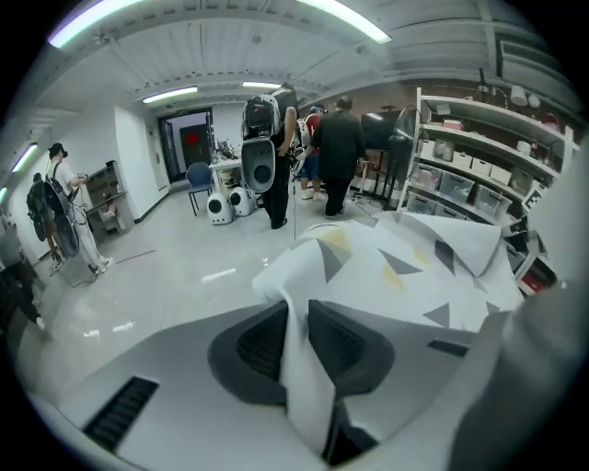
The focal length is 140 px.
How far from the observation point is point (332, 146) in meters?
1.356

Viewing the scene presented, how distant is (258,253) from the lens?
135.3 centimetres

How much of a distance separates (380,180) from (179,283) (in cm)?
360.6

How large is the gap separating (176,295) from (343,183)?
2.063 m

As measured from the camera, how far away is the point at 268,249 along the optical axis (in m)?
1.403

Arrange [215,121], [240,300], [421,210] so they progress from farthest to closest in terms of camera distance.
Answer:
1. [215,121]
2. [421,210]
3. [240,300]

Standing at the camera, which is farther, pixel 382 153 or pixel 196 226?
pixel 382 153

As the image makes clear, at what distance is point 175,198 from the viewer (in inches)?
122.41

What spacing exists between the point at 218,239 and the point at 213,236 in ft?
0.405

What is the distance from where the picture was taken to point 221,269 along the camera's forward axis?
1.162 m

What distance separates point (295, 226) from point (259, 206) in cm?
85.3

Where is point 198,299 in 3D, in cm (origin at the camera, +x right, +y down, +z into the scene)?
(-78.1, 50.0, 90.0)

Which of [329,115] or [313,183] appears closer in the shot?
[329,115]

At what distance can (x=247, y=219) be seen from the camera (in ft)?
6.362

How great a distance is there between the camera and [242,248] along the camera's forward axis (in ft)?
4.628

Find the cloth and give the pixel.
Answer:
[405, 268]

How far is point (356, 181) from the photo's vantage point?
3276mm

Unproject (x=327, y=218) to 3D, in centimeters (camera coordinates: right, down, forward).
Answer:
(43.8, -26.2, 200.3)
